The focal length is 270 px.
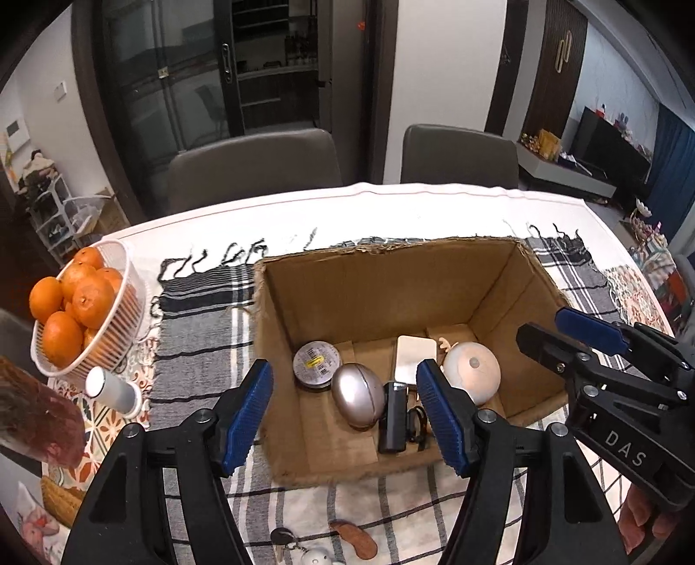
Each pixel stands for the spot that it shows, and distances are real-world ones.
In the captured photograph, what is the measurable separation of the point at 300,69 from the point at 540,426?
3.30 metres

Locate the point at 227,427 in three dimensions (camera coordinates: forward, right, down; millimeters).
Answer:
(71, -37, 41)

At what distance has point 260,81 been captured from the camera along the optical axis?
212.3cm

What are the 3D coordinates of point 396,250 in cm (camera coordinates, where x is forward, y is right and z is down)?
(19.5, 3.9, -3.4)

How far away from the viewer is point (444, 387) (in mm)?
89

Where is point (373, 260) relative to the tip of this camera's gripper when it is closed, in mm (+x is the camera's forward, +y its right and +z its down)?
(68, 22, -61)

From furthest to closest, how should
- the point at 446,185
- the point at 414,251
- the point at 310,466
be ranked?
1. the point at 446,185
2. the point at 310,466
3. the point at 414,251

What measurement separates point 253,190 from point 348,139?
3.769 ft

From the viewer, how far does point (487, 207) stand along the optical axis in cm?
49.9

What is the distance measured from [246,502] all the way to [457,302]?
1.010 ft

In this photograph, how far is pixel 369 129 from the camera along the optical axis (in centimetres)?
123.8

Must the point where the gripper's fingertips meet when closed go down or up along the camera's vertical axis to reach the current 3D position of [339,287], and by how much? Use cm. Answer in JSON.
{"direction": "up", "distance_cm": 4.2}

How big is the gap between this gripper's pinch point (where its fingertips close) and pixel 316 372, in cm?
13.5

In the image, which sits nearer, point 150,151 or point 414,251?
point 414,251

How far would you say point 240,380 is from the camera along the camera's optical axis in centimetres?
27.7

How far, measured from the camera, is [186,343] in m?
0.30

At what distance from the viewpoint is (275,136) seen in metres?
0.45

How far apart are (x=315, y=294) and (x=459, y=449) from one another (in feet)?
0.56

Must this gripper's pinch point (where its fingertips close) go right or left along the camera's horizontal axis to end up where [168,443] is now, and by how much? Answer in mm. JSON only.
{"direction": "left", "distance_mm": 56}

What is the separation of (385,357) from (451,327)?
3.64 inches

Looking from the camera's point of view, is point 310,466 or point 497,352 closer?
point 310,466

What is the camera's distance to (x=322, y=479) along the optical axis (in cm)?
10.2

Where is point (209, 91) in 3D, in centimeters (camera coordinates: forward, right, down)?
(88.8, -65.8, -98.9)

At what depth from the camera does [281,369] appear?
192mm

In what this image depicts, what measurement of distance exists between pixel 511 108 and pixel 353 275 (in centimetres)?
307.2

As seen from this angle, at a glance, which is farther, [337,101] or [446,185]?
[337,101]

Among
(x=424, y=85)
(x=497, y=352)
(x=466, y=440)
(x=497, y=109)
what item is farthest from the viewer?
(x=497, y=109)
